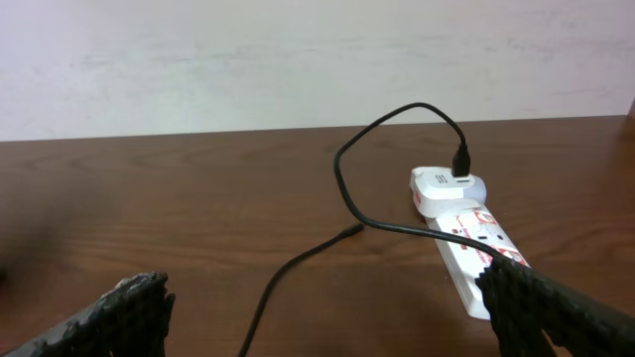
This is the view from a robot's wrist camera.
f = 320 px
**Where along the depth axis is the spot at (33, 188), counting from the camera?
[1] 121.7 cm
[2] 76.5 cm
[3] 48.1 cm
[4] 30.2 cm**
3

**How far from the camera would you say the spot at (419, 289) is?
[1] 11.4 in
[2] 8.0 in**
1

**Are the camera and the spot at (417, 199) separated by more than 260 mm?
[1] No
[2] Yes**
2

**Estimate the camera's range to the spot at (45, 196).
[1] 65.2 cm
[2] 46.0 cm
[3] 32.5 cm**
2

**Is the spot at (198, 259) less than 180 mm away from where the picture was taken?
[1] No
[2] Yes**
1

